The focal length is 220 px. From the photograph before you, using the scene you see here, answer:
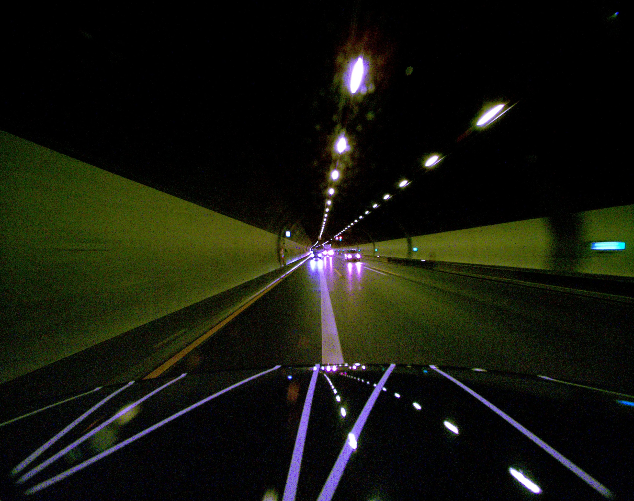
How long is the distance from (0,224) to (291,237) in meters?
26.5

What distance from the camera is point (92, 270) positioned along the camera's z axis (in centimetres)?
387

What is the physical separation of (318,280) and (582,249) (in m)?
13.2

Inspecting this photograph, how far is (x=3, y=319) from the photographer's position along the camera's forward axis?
2.73 metres

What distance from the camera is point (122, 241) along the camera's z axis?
4489 mm

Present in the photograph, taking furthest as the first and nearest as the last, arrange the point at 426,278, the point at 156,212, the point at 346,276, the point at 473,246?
the point at 473,246 > the point at 346,276 > the point at 426,278 > the point at 156,212

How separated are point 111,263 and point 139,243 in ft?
2.64

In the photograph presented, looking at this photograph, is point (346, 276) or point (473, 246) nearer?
point (346, 276)

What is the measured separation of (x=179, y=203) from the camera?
6053 millimetres

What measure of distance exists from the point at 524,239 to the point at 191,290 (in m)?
18.4

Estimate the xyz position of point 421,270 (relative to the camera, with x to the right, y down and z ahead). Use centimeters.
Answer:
(693, 119, 1496)

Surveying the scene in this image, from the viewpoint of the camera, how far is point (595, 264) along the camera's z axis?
33.8 feet

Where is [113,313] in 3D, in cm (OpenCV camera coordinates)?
(-376, 112, 409)

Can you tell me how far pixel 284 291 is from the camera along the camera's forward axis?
9362 millimetres

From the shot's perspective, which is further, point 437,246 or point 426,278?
point 437,246

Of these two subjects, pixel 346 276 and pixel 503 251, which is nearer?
pixel 346 276

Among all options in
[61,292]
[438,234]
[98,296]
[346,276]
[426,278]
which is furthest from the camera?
[438,234]

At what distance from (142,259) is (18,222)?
2121mm

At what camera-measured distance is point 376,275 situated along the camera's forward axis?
1307cm

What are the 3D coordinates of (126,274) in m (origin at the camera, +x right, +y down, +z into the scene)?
(-3.89, 0.43, 4.51)

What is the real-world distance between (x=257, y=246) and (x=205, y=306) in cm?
791

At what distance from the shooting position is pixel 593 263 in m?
10.4

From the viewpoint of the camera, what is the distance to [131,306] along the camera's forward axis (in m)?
4.49
